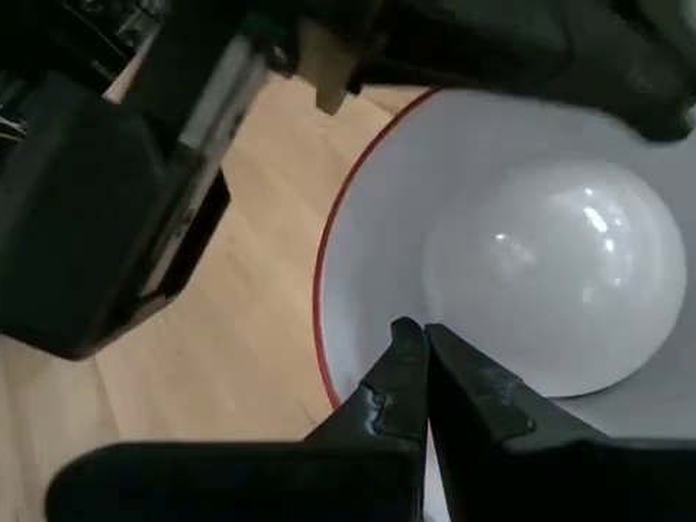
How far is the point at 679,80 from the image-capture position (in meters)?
0.096

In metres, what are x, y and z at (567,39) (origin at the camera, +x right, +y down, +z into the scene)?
(0.043, -0.044, 0.089)

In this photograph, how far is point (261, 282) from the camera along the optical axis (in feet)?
1.110

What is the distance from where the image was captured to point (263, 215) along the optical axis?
36.5 centimetres

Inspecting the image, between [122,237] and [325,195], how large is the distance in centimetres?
27.3

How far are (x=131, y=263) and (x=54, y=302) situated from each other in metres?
0.011

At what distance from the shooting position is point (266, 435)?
0.286m

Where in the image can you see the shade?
(387, 189)

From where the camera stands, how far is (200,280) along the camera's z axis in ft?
1.229

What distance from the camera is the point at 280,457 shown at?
3.4 cm

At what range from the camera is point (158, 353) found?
14.55 inches

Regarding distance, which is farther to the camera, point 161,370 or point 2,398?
point 2,398

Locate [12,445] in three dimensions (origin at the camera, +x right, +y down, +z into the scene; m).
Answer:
(-0.293, 0.162, 0.428)

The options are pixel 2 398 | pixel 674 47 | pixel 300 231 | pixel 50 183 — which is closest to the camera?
pixel 50 183

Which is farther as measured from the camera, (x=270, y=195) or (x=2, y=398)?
(x=2, y=398)

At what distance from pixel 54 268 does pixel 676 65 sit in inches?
4.80

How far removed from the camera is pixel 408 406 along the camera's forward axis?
66 millimetres

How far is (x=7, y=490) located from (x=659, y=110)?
517mm
